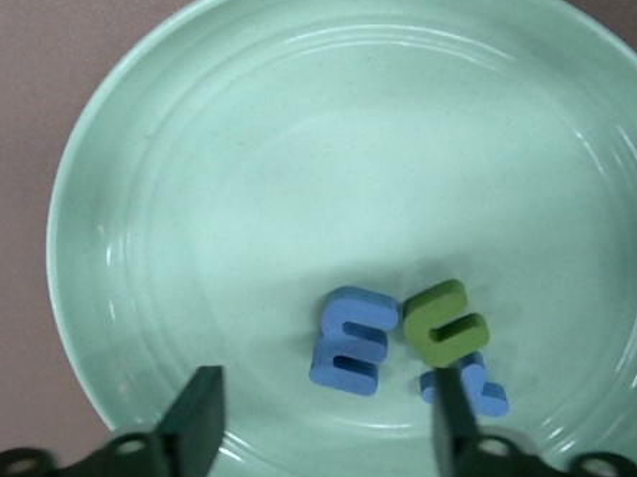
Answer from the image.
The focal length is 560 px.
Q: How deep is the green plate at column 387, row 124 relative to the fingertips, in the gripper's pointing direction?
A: 1.2 cm ahead.
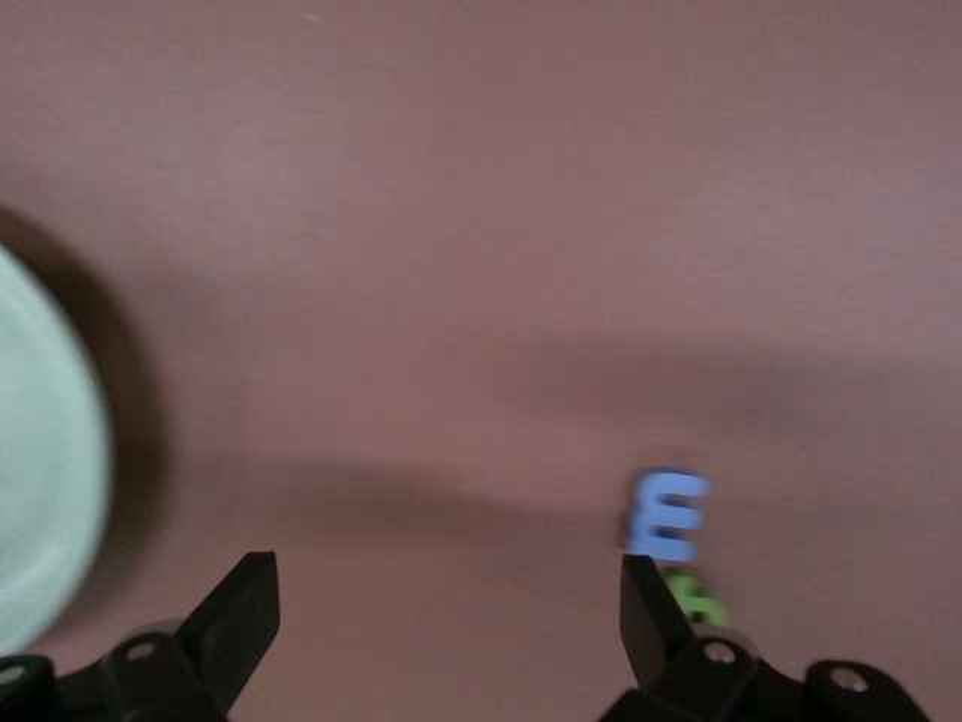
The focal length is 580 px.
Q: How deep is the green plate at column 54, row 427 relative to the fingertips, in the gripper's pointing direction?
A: 6.6 cm ahead.
